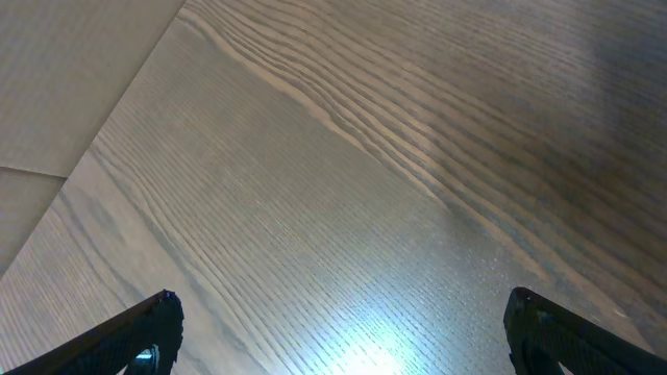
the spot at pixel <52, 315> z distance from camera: 37.9 cm
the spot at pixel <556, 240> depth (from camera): 21.5 cm
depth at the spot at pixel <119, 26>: 37.2 cm
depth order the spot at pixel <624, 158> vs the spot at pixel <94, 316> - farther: the spot at pixel <94, 316>
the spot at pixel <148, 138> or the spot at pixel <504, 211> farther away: the spot at pixel <148, 138>
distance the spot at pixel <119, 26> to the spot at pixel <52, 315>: 33.3 cm
